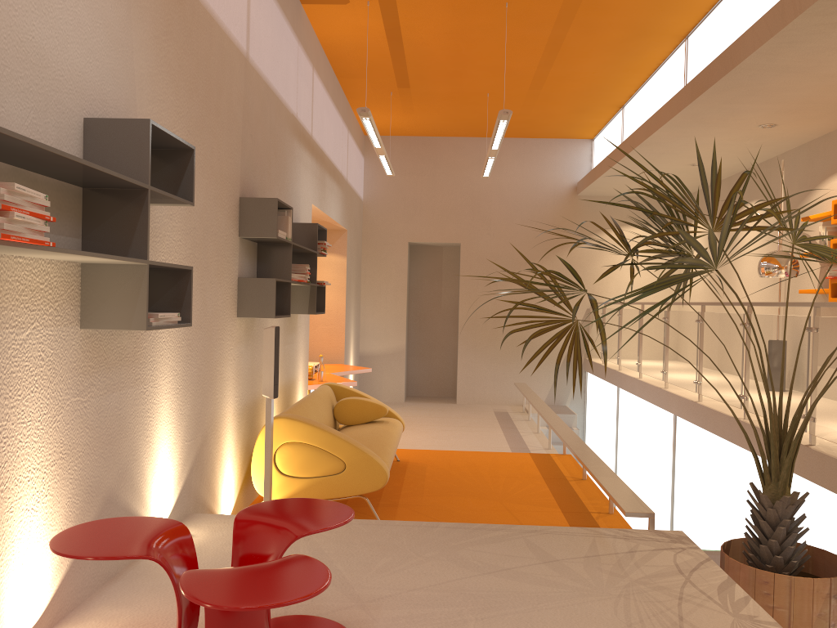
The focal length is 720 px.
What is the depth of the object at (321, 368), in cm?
779.6
